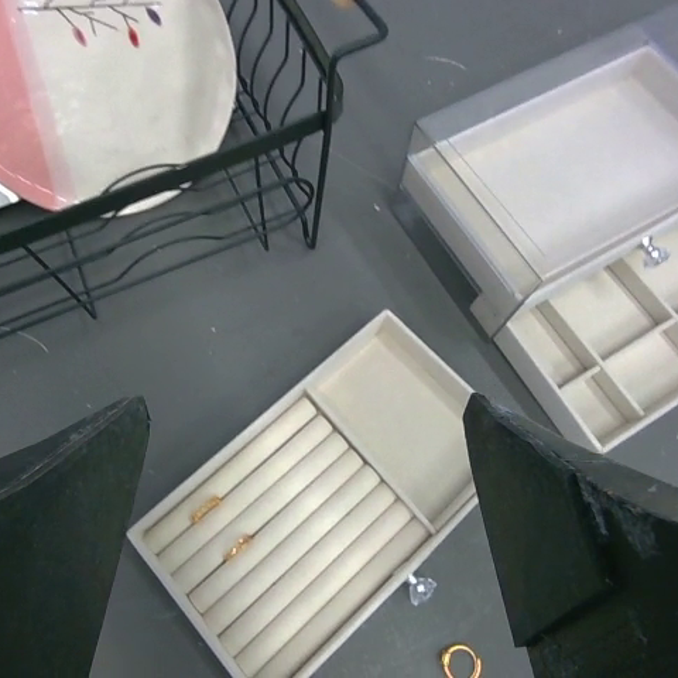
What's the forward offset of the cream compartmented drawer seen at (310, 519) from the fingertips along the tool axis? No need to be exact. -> 6cm
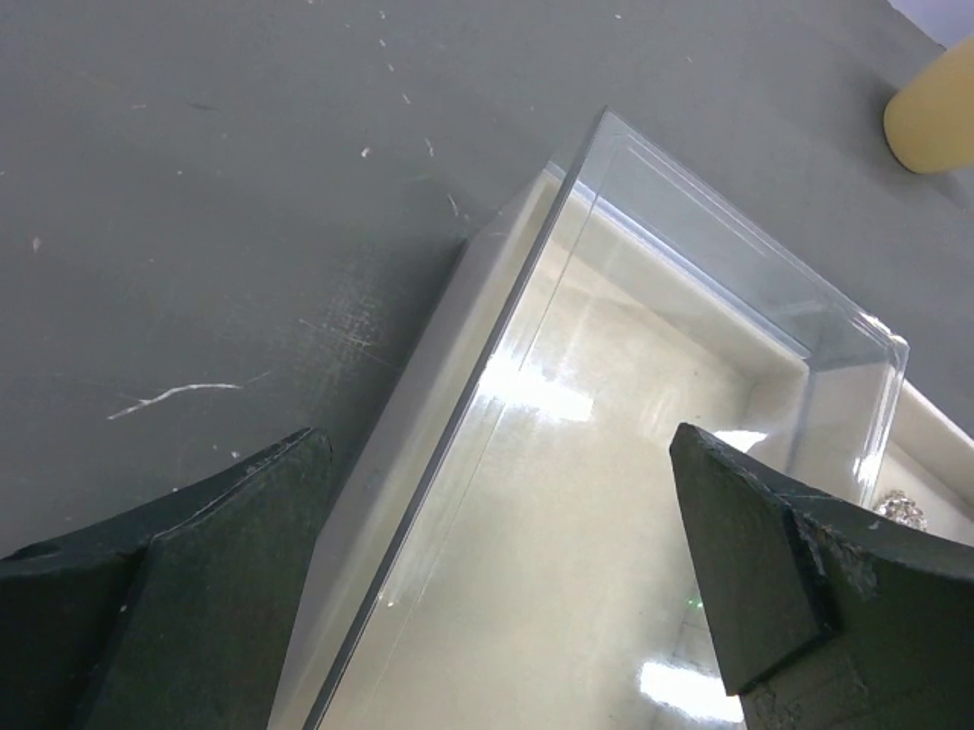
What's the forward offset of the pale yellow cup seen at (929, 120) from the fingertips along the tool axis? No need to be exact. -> 29cm
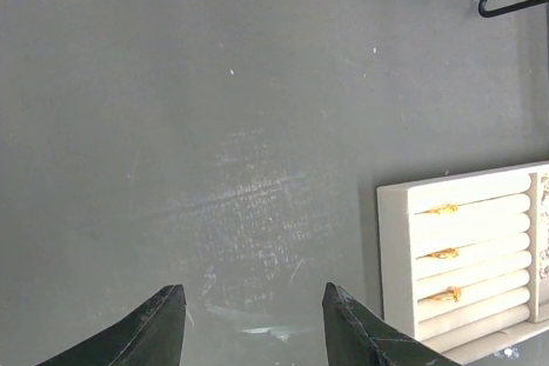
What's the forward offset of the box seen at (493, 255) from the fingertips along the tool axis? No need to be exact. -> 14cm
